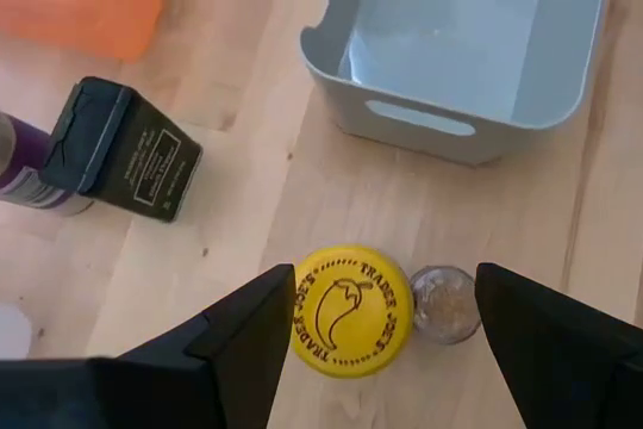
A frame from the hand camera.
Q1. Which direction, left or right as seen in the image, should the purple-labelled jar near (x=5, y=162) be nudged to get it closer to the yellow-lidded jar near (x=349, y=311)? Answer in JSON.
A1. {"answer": "right"}

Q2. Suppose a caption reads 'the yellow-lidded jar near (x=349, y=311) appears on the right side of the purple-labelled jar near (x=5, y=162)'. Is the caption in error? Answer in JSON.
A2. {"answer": "no"}

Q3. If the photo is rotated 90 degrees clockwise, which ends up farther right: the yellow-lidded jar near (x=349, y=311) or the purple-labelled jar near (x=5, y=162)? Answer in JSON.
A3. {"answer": "the purple-labelled jar"}

